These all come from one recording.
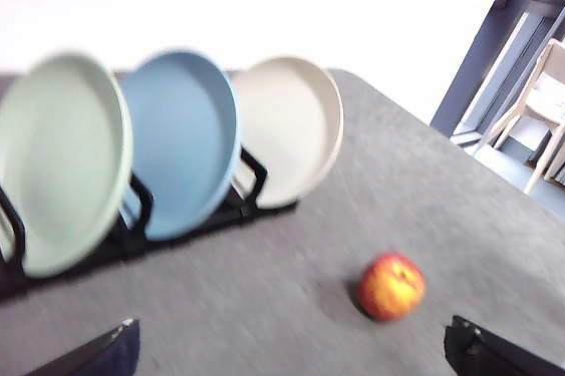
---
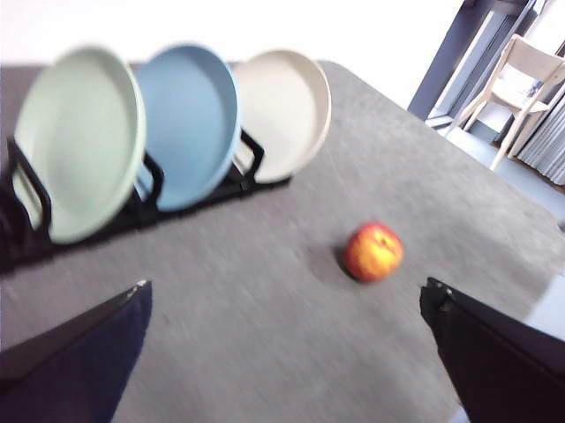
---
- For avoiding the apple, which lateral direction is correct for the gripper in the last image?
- Left.
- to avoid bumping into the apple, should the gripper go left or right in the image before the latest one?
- Left.
